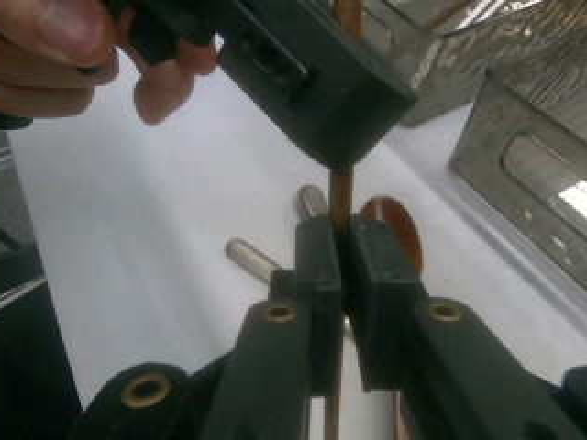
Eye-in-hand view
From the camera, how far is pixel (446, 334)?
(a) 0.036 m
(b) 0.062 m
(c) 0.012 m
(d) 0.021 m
(b)
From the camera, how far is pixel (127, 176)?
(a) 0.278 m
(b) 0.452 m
(a)
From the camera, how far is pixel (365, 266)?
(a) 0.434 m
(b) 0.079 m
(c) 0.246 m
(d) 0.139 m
(b)
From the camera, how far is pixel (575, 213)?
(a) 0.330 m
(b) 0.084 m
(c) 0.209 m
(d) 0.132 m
(c)
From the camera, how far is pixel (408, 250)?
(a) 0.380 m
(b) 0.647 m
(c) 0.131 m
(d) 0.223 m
(d)
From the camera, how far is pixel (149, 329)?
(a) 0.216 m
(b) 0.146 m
(a)
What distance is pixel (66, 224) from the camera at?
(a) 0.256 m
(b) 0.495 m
(a)
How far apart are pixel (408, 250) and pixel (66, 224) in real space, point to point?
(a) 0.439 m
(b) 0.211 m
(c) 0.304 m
(b)
